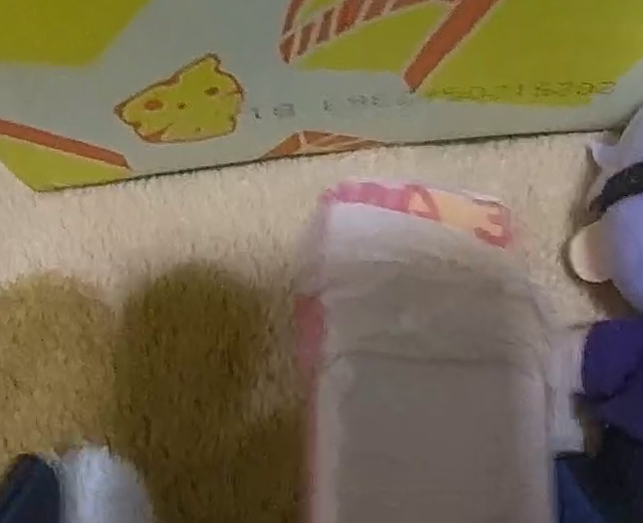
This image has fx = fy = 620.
**Question:** which is nearer, the surface at (x=516, y=494) or the surface at (x=17, y=282)
**Answer:** The surface at (x=516, y=494).

**Question:** distance from camera to the surface at (x=233, y=110) (centimetres)?
**Answer:** 13.0 cm.

**Question:** How far would I have to move to get from the surface at (x=27, y=372) to the surface at (x=233, y=110) in a straight line (centimetres)?
**Answer:** 7.6 cm.

**Question:** how far away is the surface at (x=27, y=372) from the camera in this shot
I need it in centimetres.
**Answer:** 13.0 cm.

